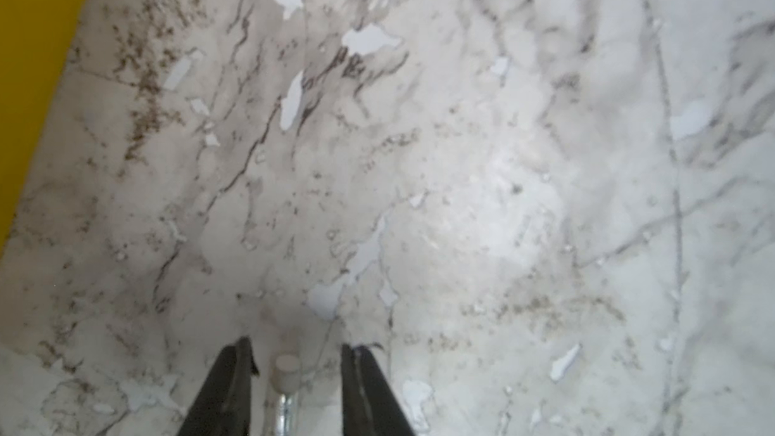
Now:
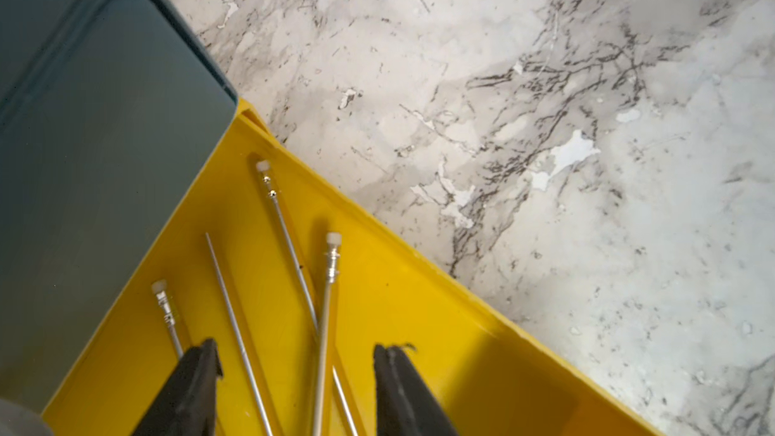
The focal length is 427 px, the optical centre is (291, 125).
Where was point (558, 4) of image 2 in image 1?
out of view
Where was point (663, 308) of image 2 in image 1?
out of view
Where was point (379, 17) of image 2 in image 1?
out of view
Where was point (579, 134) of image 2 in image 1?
out of view
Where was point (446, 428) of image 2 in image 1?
on the gripper
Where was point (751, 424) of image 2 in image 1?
out of view
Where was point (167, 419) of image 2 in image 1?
on the gripper
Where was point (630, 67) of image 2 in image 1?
out of view
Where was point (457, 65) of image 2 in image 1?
out of view
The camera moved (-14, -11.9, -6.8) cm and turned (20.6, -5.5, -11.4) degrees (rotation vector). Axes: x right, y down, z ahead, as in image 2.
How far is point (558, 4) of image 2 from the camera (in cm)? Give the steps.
Match in image 1: out of view, so can't triangulate
Estimated depth: about 20.9 cm
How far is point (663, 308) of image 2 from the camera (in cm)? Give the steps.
Match in image 1: out of view, so can't triangulate
Estimated depth: about 17.6 cm
